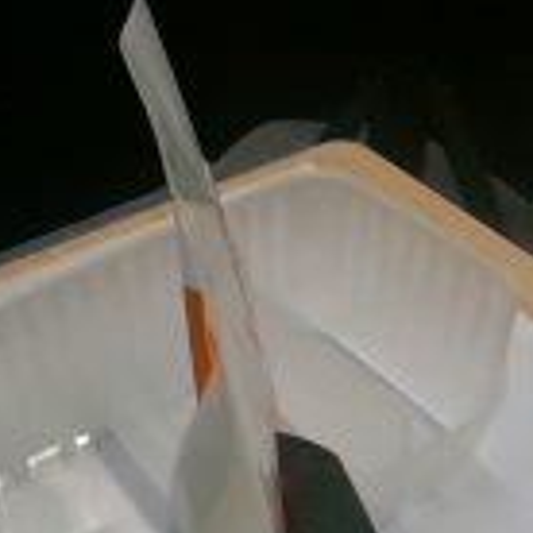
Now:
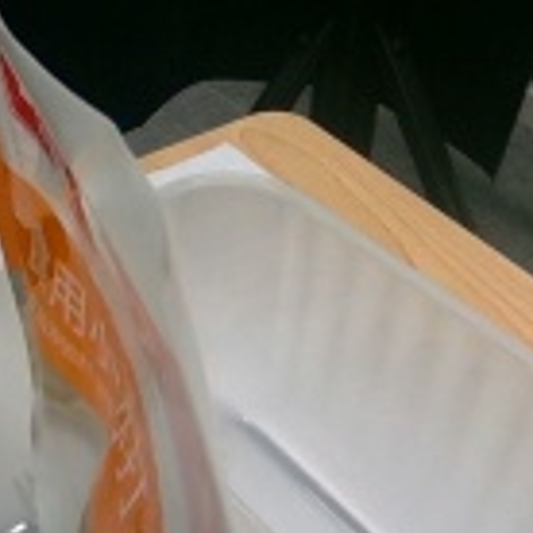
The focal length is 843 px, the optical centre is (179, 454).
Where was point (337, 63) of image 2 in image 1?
[392, 105]
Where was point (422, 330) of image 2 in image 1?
[429, 256]
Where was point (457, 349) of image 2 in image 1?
[448, 264]
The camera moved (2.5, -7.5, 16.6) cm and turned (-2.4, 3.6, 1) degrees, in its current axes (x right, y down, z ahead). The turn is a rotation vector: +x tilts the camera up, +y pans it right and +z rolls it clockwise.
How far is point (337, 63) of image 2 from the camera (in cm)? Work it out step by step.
Match in image 1: (392, 105)
Lens distortion: small
Without the rotation = (392, 105) rotated by (2.4, -3.6, -1) degrees = (333, 65)
Shift in x = 333 - 337 = -4 px, too small to triangulate
Depth by eye ≈ 130.3 cm
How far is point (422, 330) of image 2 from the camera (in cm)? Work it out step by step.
Match in image 1: (429, 256)
Lens distortion: small
Without the rotation = (429, 256) rotated by (2.4, -3.6, -1) degrees = (371, 218)
Shift in y = 218 - 330 = -112 px
Pixels from centre = 218 - 454 = -236 px
Depth = (focal length · move down - pixels from centre · move ahead) / shift = (843 · (-7.5) - (-236) · 16.6) / (-112) = (-6322.5 - (-3917.6)) / (-112) = -2404.9 / (-112) = 21.5 cm
